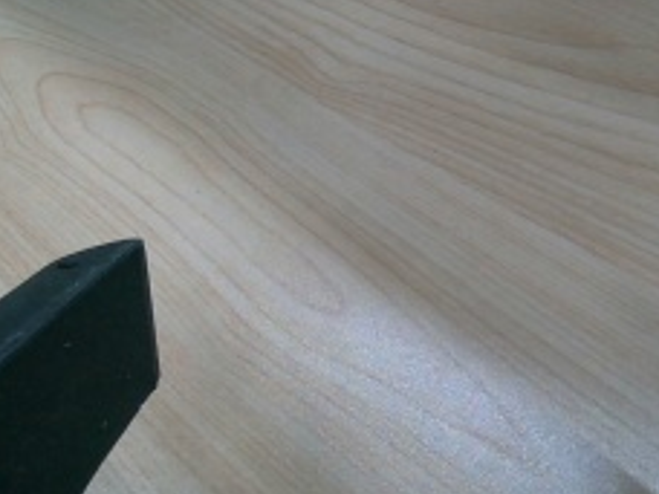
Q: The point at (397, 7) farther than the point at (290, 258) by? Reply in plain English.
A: The gap is 3.2 inches.
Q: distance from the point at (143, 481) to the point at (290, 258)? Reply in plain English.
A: Around 2.8 inches.
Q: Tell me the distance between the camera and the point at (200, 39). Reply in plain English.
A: Roughly 10.4 inches.
